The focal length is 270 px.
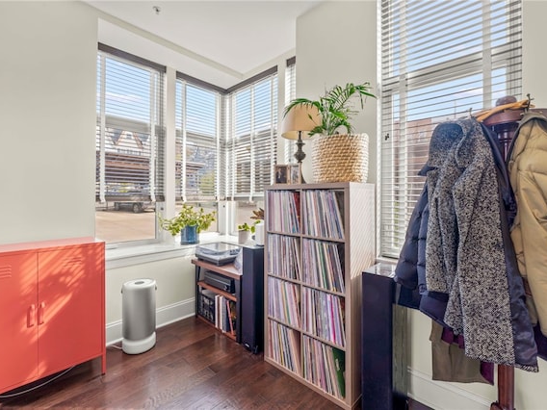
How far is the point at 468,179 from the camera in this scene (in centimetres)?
90

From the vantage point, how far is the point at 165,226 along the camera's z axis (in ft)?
9.23

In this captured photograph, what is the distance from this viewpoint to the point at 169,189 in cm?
287

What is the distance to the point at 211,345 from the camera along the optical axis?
221 cm

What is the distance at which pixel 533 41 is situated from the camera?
4.35ft

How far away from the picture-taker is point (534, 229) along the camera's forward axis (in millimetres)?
837

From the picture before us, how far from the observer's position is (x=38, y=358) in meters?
1.58

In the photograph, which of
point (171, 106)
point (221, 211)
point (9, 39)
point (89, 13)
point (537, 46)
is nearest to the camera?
point (537, 46)

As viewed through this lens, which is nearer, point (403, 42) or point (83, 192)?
point (403, 42)

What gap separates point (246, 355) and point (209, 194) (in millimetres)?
1887

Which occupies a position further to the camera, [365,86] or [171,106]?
[171,106]

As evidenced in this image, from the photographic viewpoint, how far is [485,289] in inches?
34.1

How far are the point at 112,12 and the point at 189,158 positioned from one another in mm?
1436

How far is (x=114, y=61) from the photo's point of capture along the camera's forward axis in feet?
8.28

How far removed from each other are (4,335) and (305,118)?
7.24 ft

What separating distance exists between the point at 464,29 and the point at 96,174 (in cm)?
290

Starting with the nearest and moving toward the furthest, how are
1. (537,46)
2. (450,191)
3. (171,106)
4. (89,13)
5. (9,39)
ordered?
1. (450,191)
2. (537,46)
3. (9,39)
4. (89,13)
5. (171,106)

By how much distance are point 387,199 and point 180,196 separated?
2.16 meters

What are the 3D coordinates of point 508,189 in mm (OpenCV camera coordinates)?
(779, -53, 914)

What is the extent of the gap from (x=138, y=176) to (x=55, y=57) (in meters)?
1.10

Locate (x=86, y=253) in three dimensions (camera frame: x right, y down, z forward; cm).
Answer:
(-126, 33, 176)

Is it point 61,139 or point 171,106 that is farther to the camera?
point 171,106

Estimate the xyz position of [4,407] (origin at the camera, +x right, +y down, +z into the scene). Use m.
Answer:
(-1.56, 1.18, 1.51)
